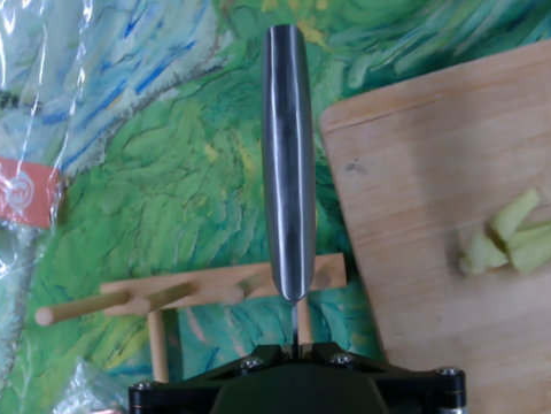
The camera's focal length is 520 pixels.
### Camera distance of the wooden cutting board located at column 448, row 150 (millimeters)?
approximately 321 millimeters

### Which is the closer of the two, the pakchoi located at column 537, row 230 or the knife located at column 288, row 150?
the knife

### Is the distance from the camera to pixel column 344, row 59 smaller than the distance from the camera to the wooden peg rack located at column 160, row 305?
nope

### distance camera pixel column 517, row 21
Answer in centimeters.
approximately 32.9 centimeters

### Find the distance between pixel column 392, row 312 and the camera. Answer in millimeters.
approximately 322 millimeters

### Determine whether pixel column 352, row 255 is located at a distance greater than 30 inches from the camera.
nope

